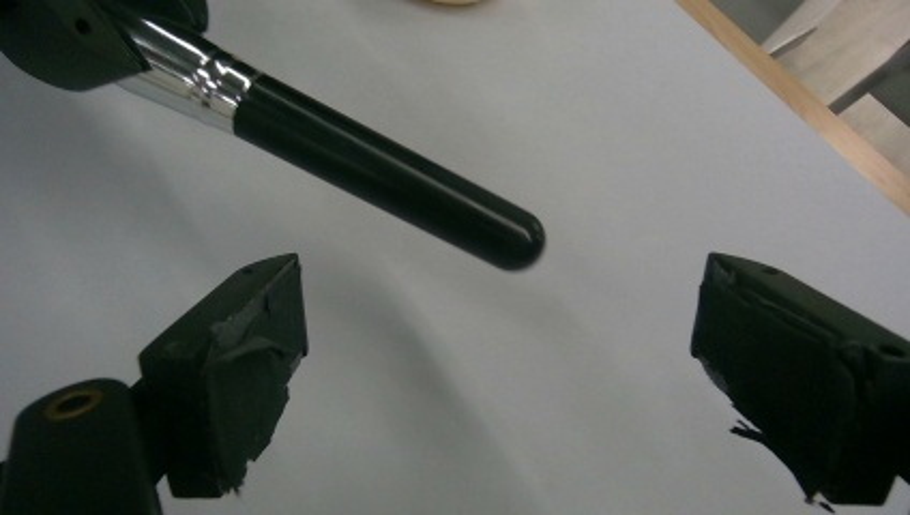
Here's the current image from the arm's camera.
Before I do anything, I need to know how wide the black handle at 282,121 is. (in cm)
About 1.4 centimeters.

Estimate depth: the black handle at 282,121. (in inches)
About 4.1 inches.

